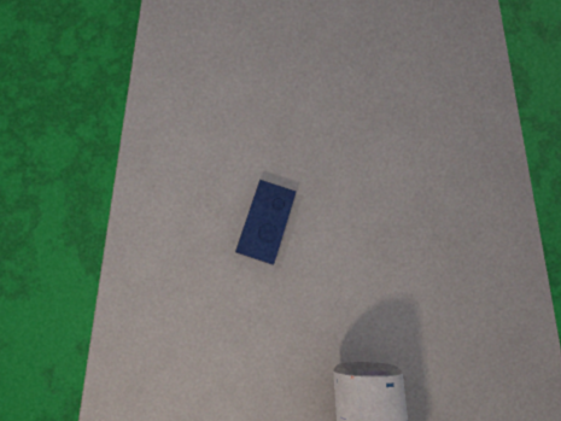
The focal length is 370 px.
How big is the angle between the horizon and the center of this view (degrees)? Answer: roughly 74°
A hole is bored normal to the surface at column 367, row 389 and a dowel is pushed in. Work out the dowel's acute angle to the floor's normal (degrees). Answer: roughly 21°
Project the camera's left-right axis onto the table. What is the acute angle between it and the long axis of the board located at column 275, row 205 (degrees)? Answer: roughly 73°
